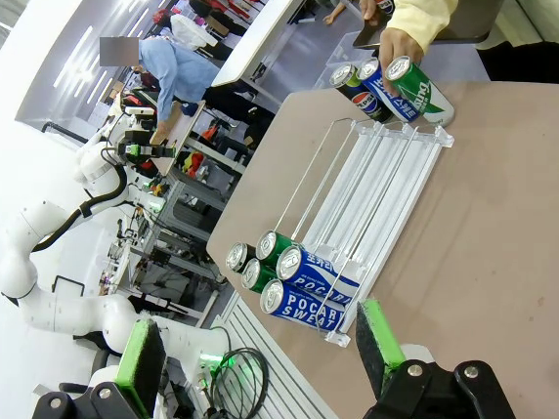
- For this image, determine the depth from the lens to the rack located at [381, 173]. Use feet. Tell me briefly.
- Looks like 2.0 ft.
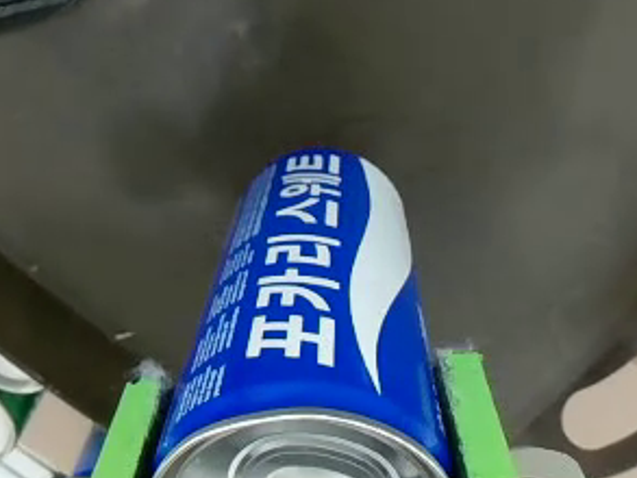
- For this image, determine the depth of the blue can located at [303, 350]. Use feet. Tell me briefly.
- Looks like 0.4 ft.
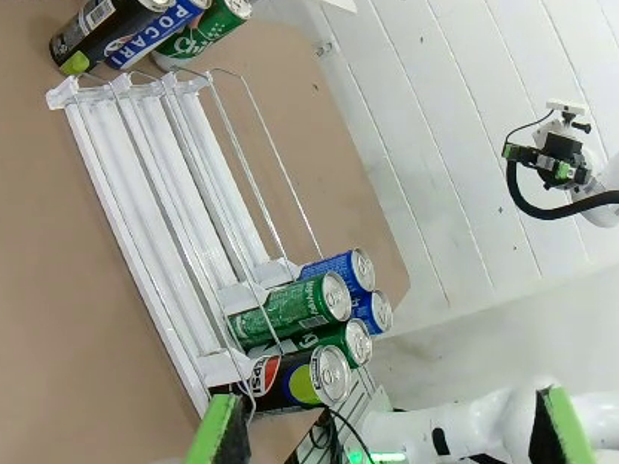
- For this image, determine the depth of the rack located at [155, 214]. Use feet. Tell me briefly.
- Looks like 1.8 ft.
